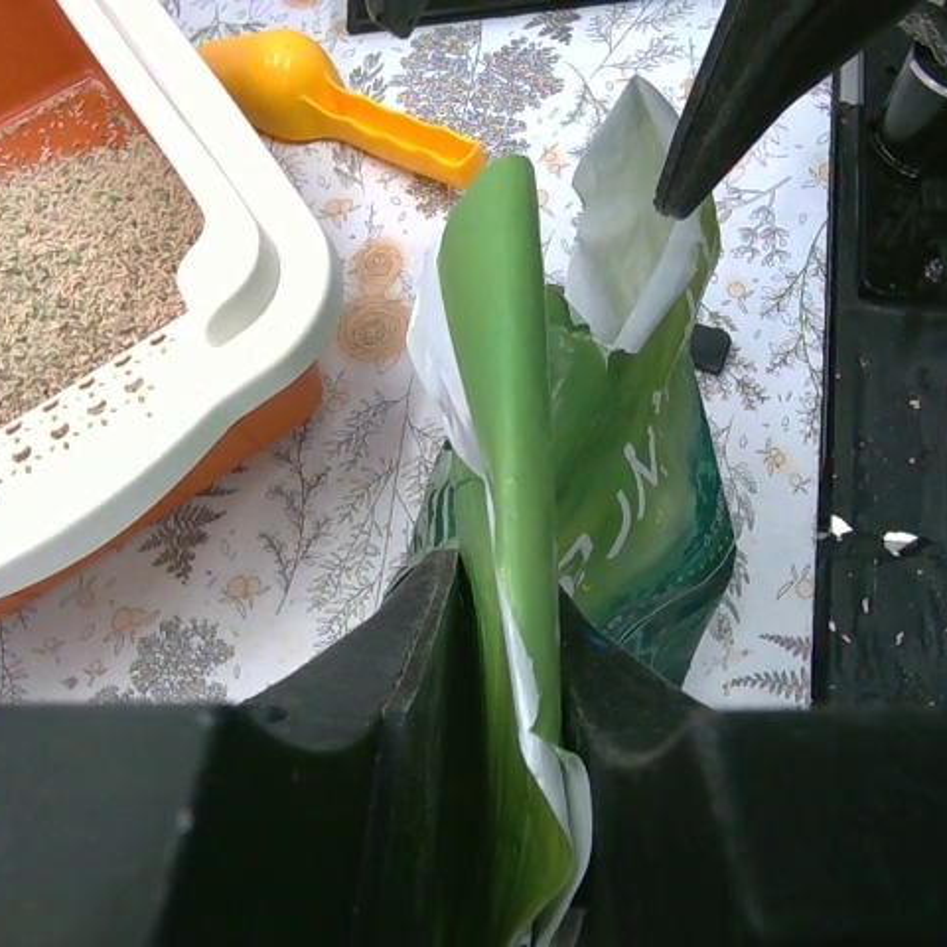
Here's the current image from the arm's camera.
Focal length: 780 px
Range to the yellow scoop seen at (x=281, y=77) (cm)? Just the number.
44.7
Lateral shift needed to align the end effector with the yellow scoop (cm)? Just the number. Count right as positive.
-12.6
